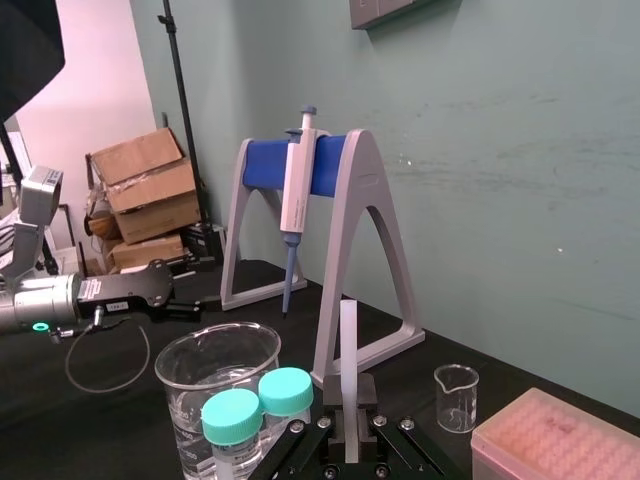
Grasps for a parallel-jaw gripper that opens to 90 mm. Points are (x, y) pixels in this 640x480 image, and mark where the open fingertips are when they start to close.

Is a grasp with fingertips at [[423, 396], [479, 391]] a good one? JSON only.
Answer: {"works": true}

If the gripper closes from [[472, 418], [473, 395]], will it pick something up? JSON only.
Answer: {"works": false, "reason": "finger_hits_object"}

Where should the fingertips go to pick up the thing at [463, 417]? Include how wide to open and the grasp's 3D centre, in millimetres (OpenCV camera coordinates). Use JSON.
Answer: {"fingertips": [[423, 399], [490, 407]], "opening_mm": 60, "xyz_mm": [124, 148, 369]}

